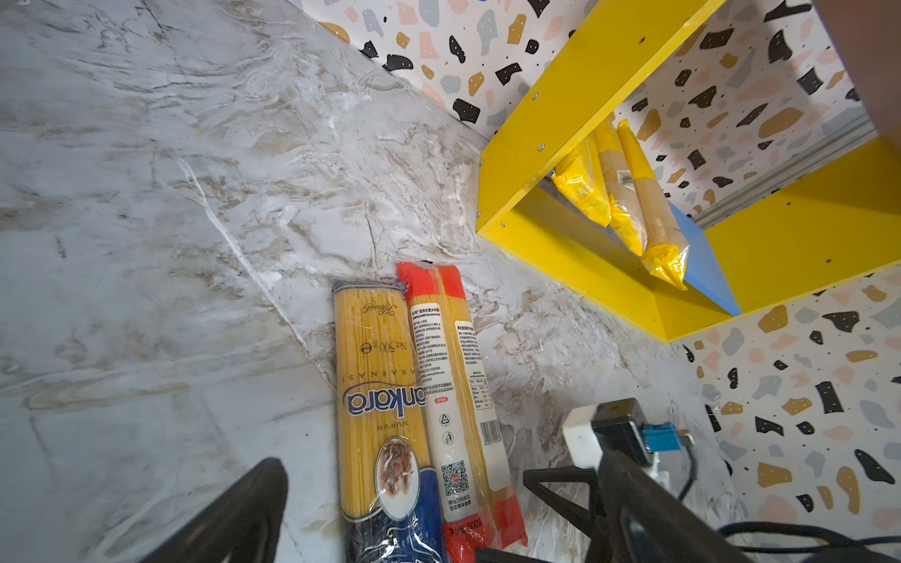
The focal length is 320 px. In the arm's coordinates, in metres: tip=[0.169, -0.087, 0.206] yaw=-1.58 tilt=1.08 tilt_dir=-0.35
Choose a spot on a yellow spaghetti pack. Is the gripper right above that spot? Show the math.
Yellow spaghetti pack: pixel (389, 477)
Going straight down, the gripper lands at: (299, 488)
Error right in the image ≈ 0.061 m
Error up in the image ≈ 0.007 m
Image right, in the arm's axes = (cos(yaw), sin(yaw)) = (cos(-1.58), sin(-1.58)) = (-0.009, -1.000)
Image up, in the arm's axes = (-sin(yaw), cos(yaw)) = (1.000, -0.009)
Move = error right * image right + error up * image up = 0.061 * (-0.009, -1.000) + 0.007 * (1.000, -0.009) = (0.006, -0.061) m
Goal = tip + move = (0.169, -0.087) + (0.006, -0.061) = (0.175, -0.148) m
Distance to move = sqrt(0.006^2 + (-0.061)^2) = 0.061 m
Lined up (within 0.02 m)? 0.061 >= 0.02, so no
